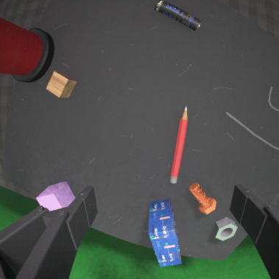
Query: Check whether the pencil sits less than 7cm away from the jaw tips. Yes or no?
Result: no
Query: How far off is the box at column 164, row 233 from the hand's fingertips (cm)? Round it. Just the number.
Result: 10
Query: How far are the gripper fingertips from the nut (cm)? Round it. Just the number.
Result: 20
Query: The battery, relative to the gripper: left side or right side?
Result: right
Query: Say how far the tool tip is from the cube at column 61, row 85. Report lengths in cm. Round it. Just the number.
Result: 19
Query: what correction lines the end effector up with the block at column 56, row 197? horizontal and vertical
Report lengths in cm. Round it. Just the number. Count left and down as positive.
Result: [+15, +6]
